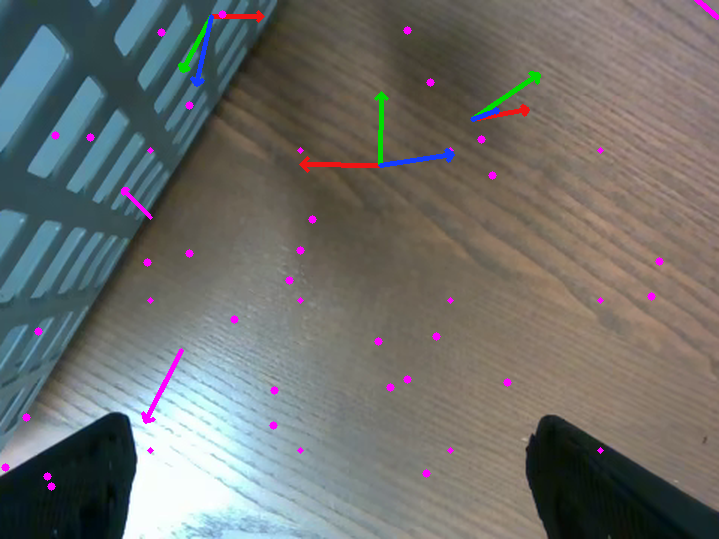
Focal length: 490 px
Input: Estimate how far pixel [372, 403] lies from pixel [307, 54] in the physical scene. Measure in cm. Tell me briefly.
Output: Measured in 3D, the distance from pixel [307, 54] to pixel [372, 403] is 21.2 cm.
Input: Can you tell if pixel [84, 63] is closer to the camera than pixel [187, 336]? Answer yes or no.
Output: Yes.
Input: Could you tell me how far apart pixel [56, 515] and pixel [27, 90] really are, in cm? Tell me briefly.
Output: A straight line from pixel [56, 515] to pixel [27, 90] would be 7.7 cm long.
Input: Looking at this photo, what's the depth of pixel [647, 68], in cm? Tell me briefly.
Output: The camera sees pixel [647, 68] at a depth of 32.3 cm.
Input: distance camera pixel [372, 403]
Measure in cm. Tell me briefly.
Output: Relative to the camera, pixel [372, 403] sits at a depth of 28.6 cm.
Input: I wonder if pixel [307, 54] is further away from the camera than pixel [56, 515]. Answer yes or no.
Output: Yes.
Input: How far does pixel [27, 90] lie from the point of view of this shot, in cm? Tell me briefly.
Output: The camera is separated from pixel [27, 90] by 9.0 cm.
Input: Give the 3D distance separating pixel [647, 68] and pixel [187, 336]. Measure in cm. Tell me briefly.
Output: The straight-line distance between pixel [647, 68] and pixel [187, 336] is 33.4 cm.
